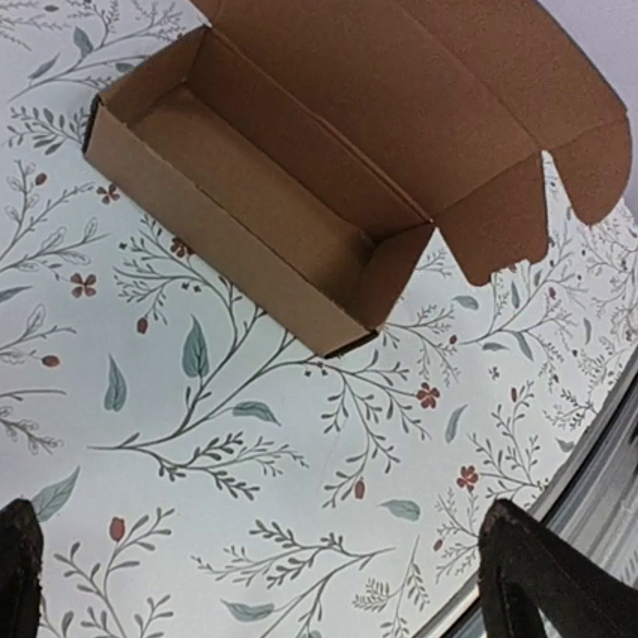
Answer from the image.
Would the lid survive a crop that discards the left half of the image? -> yes
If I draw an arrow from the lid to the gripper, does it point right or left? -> left
